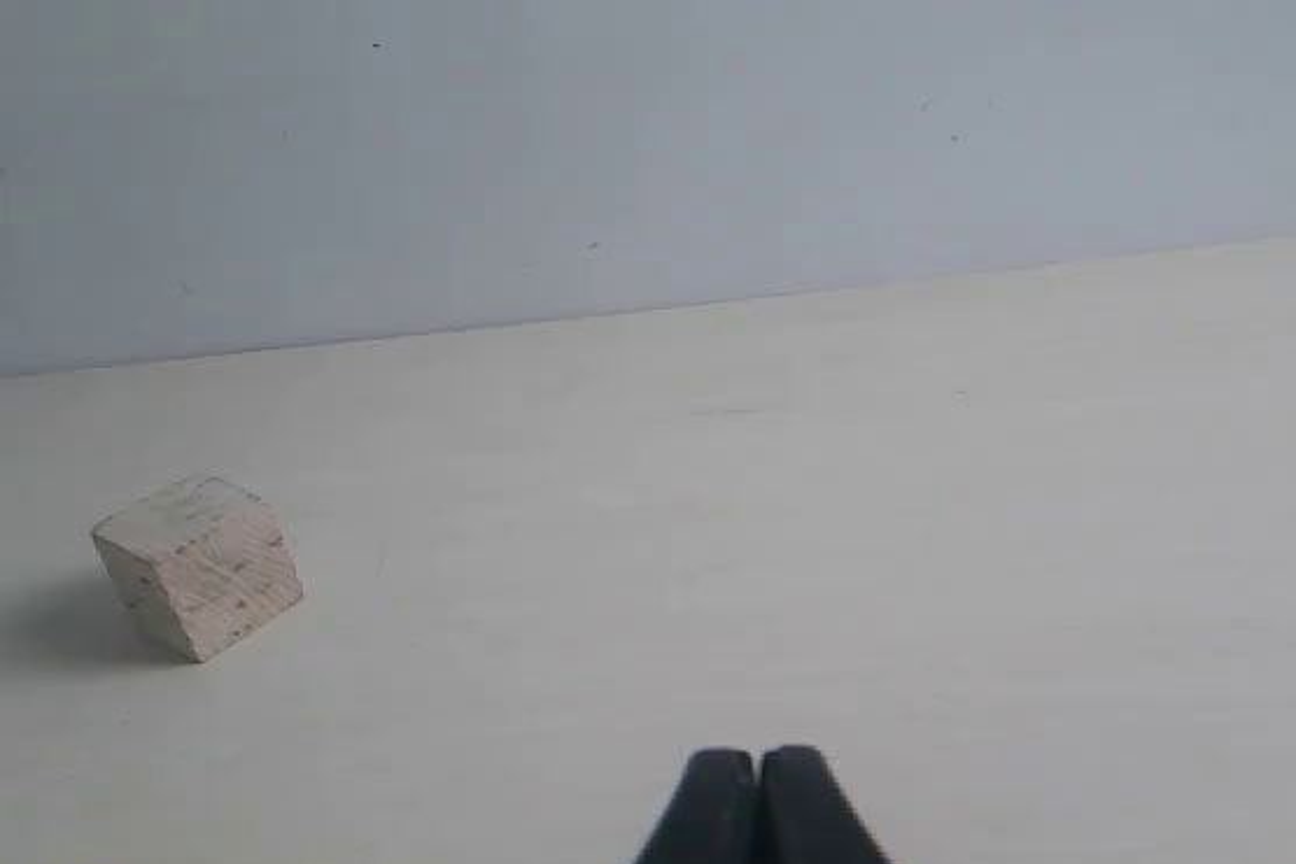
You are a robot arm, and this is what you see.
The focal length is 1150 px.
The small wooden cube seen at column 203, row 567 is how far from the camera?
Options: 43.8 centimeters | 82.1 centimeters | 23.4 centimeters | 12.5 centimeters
43.8 centimeters
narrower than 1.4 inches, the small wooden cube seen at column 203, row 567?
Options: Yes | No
No
